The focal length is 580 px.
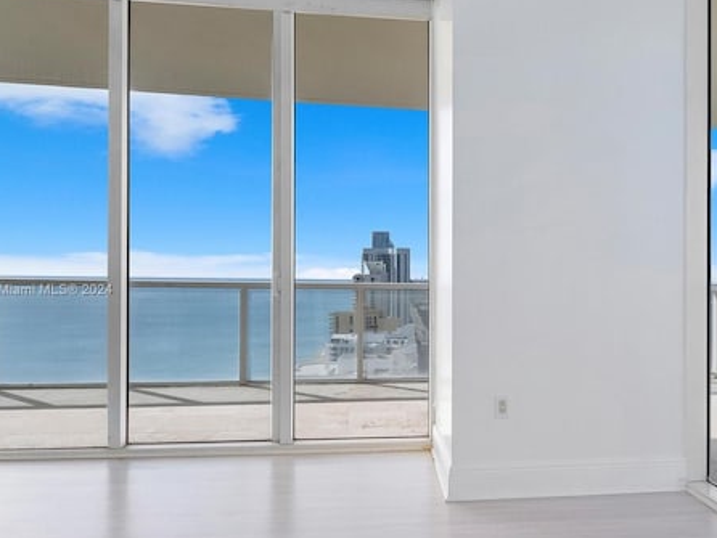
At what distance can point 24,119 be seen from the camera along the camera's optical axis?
12.2 ft

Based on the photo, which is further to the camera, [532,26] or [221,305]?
[221,305]

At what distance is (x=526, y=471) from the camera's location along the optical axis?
2.78 meters

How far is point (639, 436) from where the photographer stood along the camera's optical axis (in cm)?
281

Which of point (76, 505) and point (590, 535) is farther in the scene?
point (76, 505)

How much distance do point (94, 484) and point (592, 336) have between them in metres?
2.66

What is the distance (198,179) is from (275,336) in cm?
108

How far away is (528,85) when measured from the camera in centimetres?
287

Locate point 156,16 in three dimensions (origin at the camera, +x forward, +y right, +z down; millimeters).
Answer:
(3753, -1203, -1523)

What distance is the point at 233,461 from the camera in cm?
348

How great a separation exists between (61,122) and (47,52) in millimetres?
421

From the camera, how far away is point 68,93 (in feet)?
12.2

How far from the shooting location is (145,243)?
372 centimetres

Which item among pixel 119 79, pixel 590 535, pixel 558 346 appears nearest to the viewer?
pixel 590 535

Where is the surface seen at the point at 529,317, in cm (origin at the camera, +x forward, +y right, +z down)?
(283, 86, 24)

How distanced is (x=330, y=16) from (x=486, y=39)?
1289 mm

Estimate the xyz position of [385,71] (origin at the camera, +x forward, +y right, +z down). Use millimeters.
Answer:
(3785, 181, -1260)

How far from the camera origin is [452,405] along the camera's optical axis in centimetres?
281

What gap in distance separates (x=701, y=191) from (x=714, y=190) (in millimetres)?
60

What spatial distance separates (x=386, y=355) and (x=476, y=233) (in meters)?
1.23

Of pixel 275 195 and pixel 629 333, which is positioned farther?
pixel 275 195

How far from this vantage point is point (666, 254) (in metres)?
2.85

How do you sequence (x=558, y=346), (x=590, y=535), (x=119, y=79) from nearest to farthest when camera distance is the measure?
1. (x=590, y=535)
2. (x=558, y=346)
3. (x=119, y=79)
